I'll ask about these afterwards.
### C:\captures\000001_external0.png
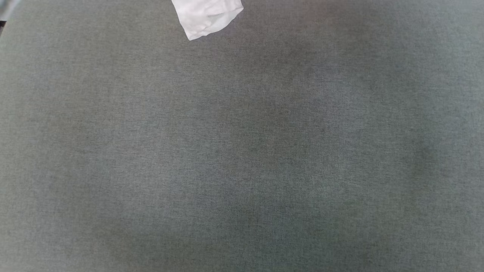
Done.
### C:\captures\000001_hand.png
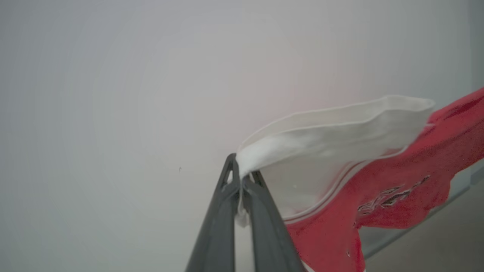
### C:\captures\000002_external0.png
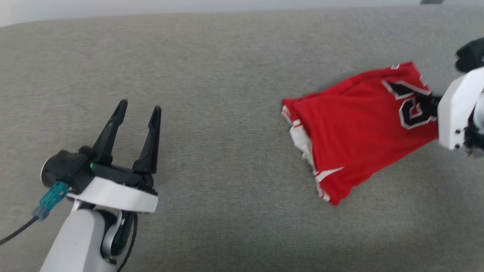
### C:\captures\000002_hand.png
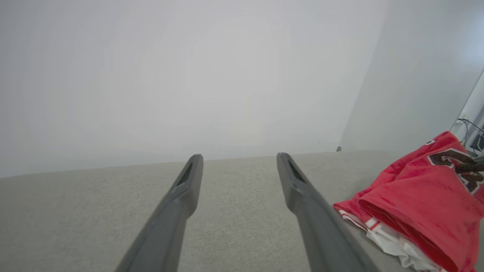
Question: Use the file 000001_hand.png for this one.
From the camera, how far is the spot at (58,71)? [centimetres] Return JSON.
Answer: {"value_cm": 23.6}

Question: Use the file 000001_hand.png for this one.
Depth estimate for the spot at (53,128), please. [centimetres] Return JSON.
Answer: {"value_cm": 24.4}

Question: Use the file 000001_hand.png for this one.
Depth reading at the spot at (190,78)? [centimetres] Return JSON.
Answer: {"value_cm": 26.6}

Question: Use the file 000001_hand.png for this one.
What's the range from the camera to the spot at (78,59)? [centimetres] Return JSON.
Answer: {"value_cm": 23.8}

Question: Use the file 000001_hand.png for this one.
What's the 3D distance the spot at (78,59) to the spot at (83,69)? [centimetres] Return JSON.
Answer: {"value_cm": 1.5}

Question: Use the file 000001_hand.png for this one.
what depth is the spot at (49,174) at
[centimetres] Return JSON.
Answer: {"value_cm": 25.1}

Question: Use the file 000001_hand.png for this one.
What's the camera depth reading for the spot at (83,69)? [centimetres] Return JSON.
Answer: {"value_cm": 24.0}

